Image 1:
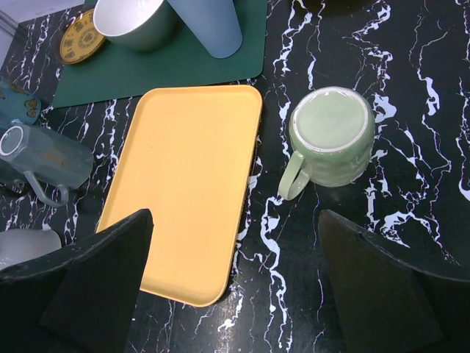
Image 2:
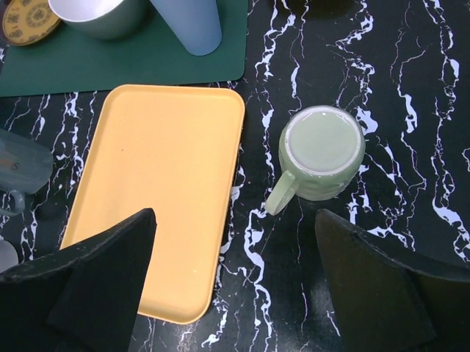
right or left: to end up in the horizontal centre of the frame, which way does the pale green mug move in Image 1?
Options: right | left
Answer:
left
